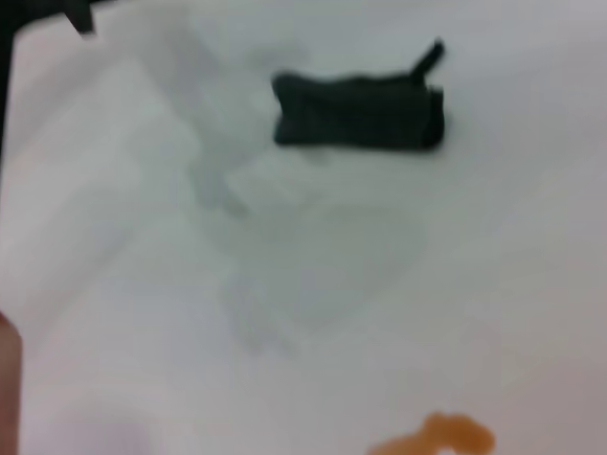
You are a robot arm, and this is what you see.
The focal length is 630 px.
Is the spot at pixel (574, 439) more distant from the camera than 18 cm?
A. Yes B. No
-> A.
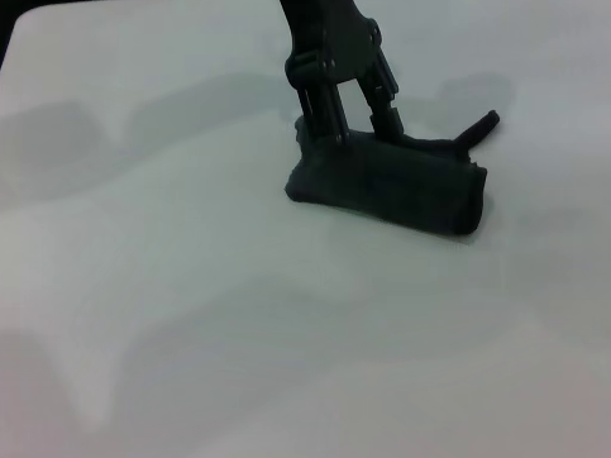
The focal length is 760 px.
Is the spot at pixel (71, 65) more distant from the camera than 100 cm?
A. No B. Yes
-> A.
